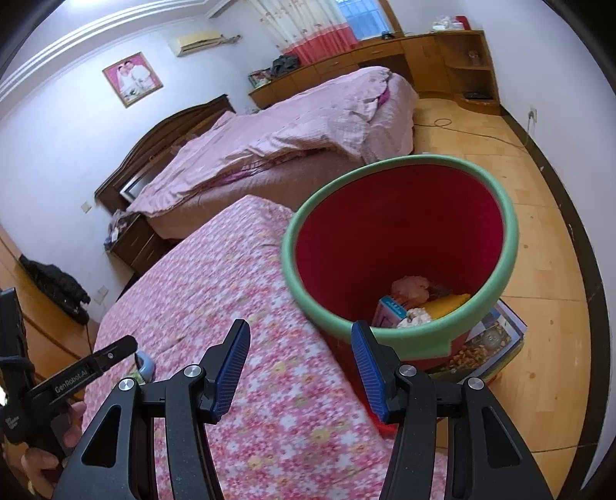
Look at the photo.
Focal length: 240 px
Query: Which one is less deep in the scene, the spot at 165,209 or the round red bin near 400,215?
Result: round red bin near 400,215
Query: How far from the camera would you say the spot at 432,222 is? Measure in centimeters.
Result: 30.5
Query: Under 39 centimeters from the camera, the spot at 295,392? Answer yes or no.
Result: yes
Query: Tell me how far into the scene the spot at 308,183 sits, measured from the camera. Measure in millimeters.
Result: 781
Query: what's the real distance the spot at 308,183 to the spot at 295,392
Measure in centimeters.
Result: 72.0
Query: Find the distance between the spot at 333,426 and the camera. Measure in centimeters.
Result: 13.5
